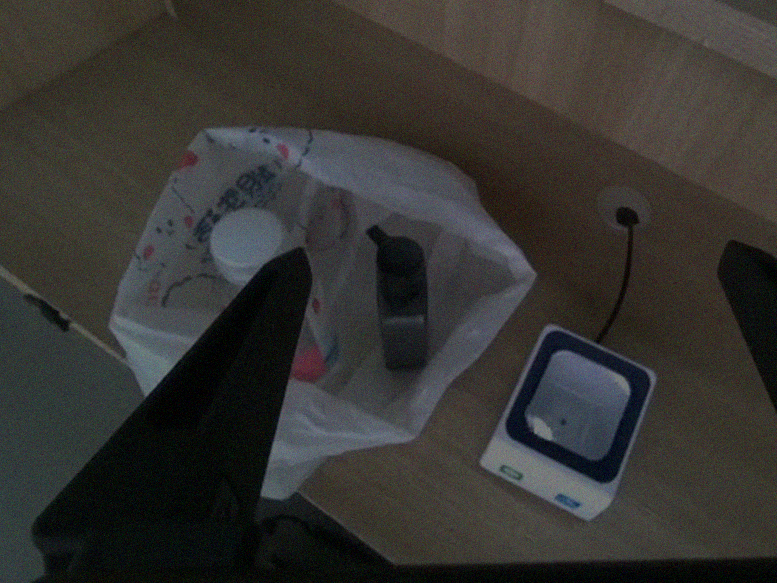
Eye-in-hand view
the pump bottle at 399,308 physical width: 34 millimeters
